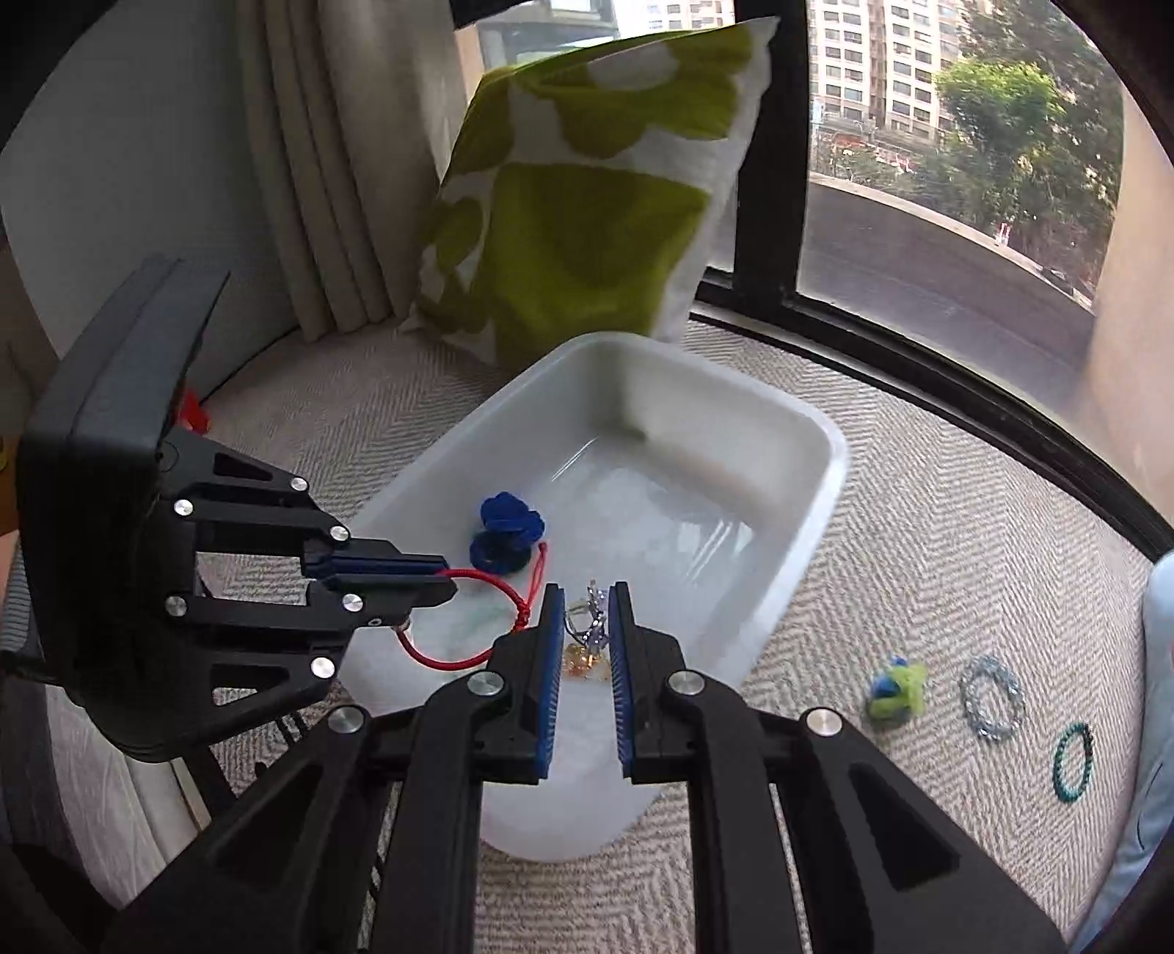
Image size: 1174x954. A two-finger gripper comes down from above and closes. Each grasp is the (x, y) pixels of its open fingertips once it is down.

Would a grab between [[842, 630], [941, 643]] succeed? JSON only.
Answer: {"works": false, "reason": "misses"}

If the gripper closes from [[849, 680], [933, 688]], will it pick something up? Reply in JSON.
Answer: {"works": true}

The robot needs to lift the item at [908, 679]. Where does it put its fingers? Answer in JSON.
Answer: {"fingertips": [[877, 652], [912, 736]]}

